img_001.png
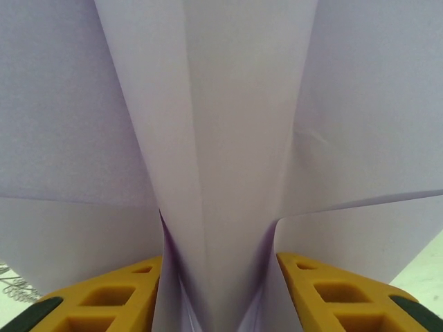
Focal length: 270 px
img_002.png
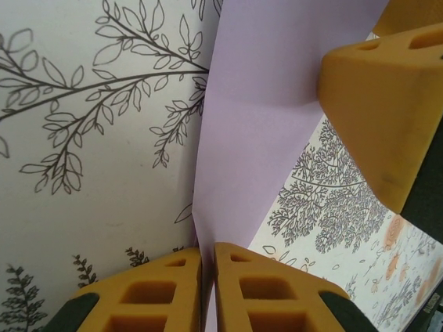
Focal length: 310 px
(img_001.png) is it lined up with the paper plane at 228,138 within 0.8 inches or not No.
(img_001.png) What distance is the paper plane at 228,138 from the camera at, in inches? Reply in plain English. It's 3.3 inches away.
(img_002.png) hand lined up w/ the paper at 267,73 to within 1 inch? No.
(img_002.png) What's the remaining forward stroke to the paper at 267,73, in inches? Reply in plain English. That'd be 0.8 inches.
